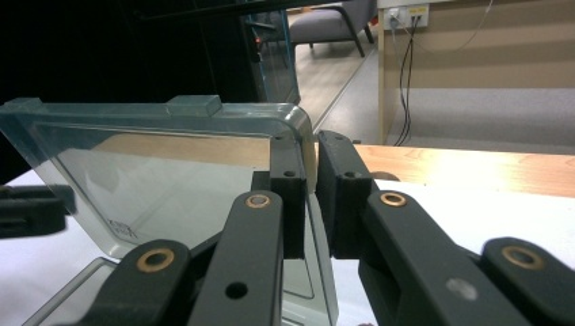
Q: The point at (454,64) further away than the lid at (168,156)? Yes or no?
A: Yes
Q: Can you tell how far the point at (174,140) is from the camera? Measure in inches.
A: 5.9 inches
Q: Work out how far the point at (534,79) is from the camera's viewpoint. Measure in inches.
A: 44.7 inches
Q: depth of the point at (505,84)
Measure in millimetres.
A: 1189 millimetres
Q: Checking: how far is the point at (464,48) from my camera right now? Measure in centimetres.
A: 118.1 centimetres
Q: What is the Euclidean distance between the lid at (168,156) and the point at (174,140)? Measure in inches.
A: 0.6 inches
